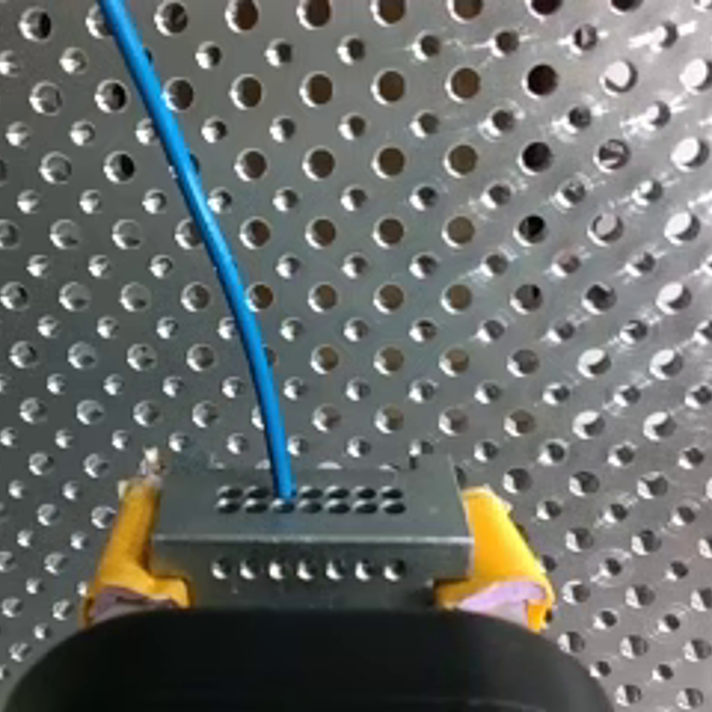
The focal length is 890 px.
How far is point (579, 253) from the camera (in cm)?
25.4
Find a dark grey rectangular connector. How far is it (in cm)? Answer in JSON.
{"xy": [351, 547], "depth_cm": 11.1}
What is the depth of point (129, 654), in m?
0.081
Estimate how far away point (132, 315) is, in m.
0.283
